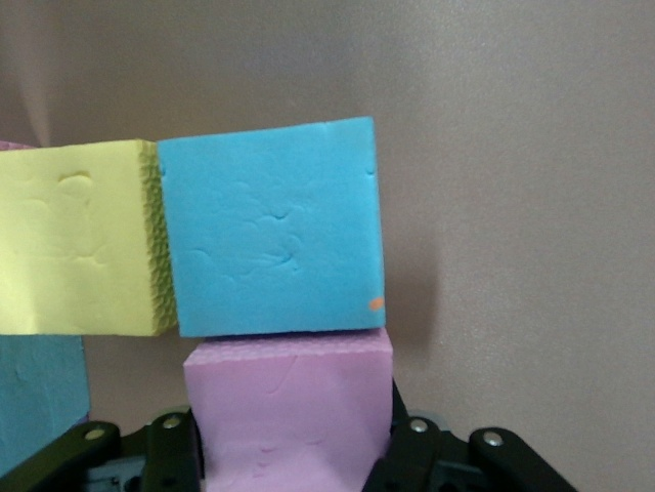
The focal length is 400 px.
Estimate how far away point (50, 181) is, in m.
0.117
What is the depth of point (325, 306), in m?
0.111
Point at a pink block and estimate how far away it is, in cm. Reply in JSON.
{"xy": [289, 410], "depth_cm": 11.6}
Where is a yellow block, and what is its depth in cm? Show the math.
Location: (77, 241)
Opposite edges: (88, 145), (88, 334)
Size in the image = 334 − 145 = 189 px
Real size ≈ 5.7 cm
Distance from the camera = focal length × real size ÷ size in the image = 400 × 5.7 ÷ 189 = 12.1 cm
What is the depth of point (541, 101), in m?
0.152
